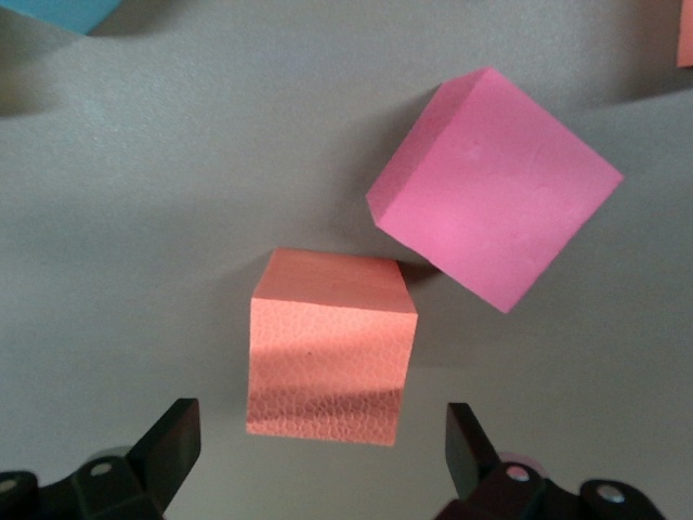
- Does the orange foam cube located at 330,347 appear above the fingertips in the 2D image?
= yes
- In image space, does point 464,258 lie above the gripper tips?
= yes
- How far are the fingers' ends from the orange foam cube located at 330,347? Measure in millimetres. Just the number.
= 35
